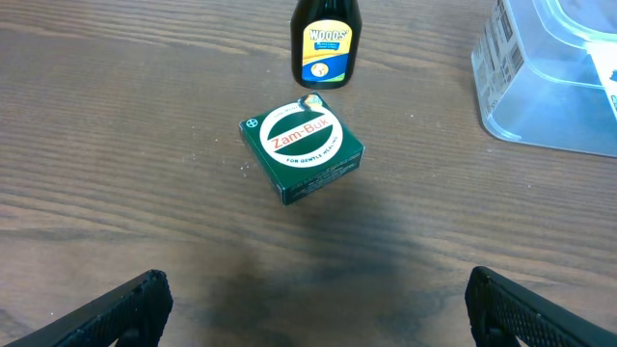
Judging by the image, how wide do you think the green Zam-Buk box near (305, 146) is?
6.2 centimeters
